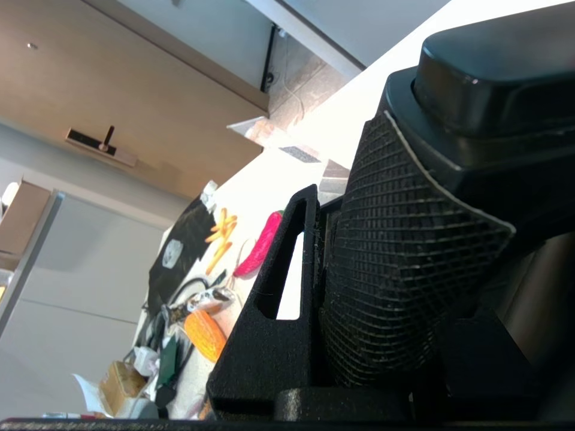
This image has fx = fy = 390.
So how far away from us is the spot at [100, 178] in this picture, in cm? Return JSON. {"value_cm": 230.3}
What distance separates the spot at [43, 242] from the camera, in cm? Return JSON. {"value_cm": 180.6}
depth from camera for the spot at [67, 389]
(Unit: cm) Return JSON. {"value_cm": 166.6}
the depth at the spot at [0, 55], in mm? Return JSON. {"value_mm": 2099}
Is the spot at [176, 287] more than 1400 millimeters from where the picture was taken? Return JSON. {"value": false}
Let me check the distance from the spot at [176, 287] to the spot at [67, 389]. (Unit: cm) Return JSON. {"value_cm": 115.8}
